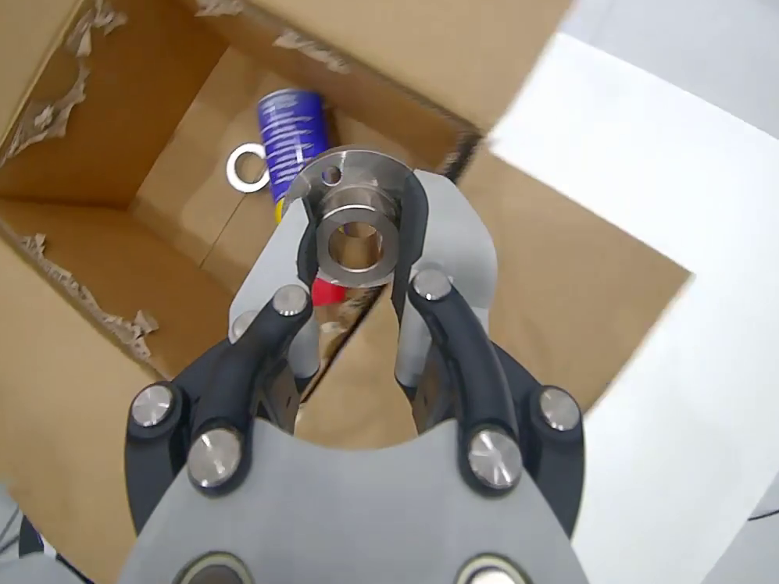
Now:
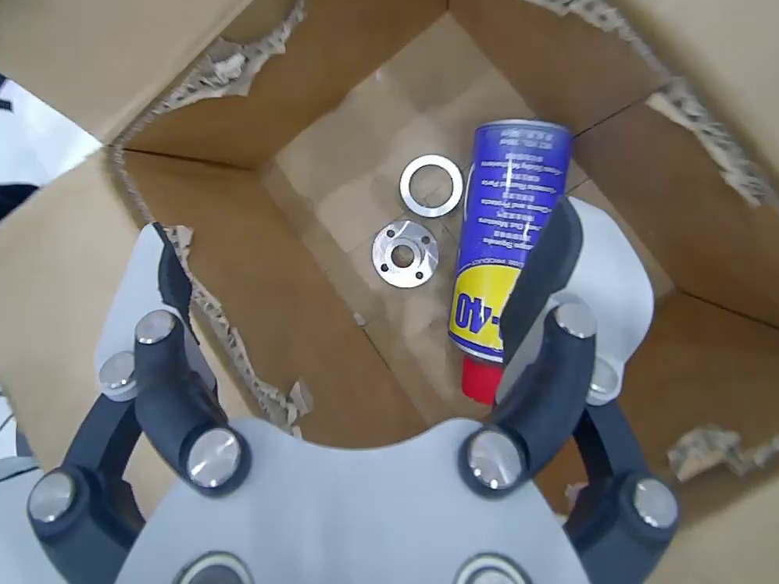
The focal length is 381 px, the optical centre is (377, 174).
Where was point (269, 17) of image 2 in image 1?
[67, 80]
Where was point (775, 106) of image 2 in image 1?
[317, 14]
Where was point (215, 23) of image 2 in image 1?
[21, 91]
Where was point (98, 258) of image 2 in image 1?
out of view
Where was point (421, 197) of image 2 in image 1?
[250, 179]
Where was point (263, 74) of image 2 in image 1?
[75, 118]
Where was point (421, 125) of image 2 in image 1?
[233, 128]
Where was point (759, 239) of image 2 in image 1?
[370, 92]
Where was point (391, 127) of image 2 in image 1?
[214, 138]
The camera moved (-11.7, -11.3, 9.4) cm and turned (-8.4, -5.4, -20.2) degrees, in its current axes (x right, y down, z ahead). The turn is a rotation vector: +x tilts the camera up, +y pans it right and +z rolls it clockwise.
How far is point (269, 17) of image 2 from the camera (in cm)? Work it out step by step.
In image 1: (67, 80)
Lens distortion: too large to triangulate
Depth: about 19.5 cm
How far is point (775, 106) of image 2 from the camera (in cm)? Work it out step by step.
In image 1: (317, 14)
Lens distortion: too large to triangulate
Depth: about 12.8 cm
